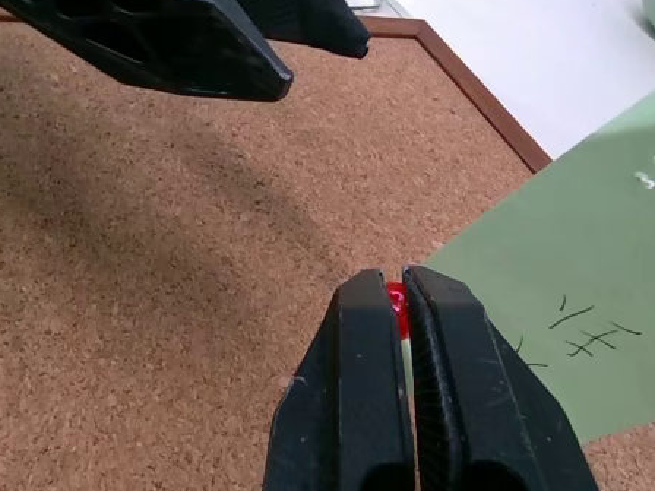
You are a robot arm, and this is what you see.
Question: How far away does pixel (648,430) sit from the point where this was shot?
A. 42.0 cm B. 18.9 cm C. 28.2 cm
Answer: B.

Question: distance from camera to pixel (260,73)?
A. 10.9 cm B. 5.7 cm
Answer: A.

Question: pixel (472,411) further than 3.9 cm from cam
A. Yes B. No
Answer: A.

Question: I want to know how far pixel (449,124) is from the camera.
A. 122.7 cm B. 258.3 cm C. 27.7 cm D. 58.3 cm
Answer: C.

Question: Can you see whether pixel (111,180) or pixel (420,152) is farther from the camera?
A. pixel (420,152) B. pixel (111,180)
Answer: A.

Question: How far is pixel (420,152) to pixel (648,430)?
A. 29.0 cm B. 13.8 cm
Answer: B.

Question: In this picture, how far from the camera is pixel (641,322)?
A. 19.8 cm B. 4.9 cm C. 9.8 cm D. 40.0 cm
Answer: C.

